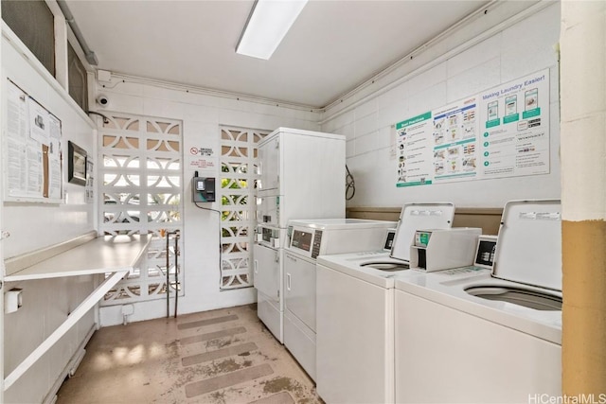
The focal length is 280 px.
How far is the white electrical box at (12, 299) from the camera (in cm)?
123.3
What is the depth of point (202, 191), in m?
3.219
